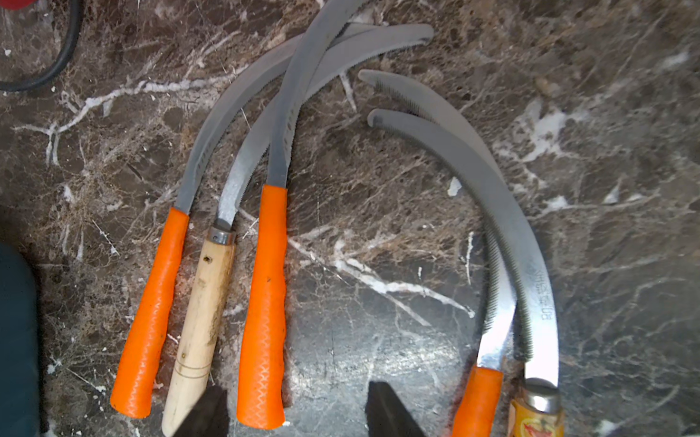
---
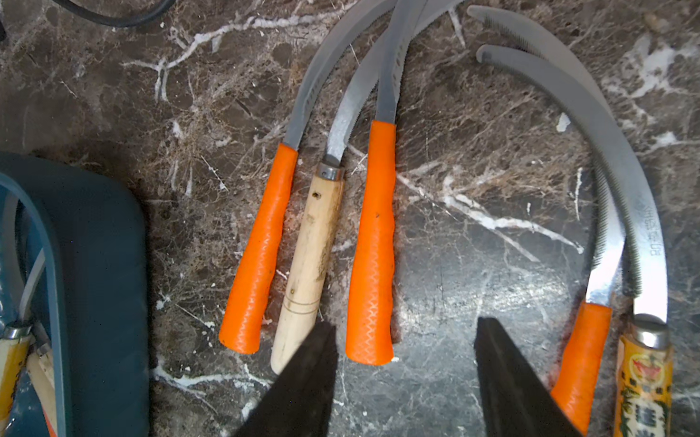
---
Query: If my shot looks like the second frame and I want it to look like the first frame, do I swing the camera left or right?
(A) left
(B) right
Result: (B)
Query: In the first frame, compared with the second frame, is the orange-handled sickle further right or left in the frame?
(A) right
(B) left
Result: (B)
